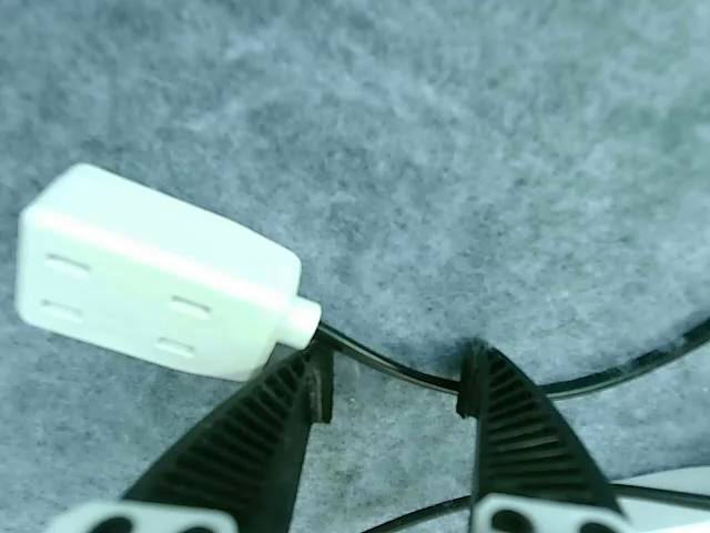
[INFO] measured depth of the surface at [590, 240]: 10.7 cm
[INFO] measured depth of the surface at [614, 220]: 10.5 cm
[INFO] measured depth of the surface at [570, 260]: 11.0 cm
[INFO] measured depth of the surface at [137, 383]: 13.1 cm
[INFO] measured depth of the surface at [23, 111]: 9.6 cm
